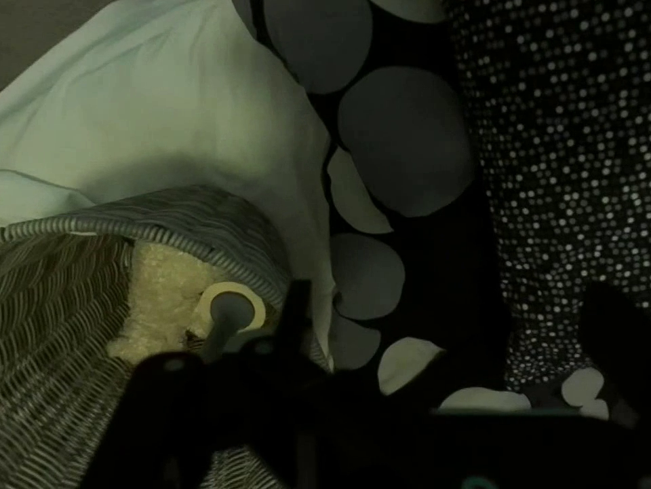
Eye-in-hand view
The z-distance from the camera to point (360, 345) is 53.9 cm.
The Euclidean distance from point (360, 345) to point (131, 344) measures 22.9 cm.
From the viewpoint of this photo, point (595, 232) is 34.7 cm away.
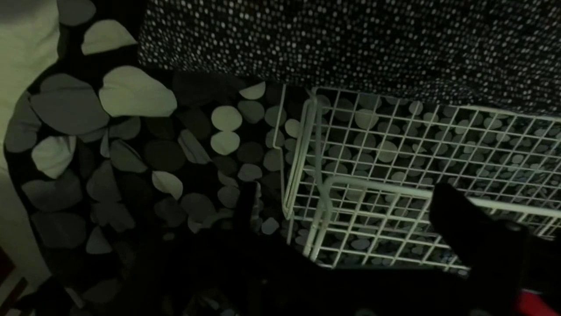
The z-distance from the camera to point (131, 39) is 49.4 cm.
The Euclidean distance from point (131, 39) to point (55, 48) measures 15.1 cm.
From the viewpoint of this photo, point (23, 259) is 93.7 cm away.
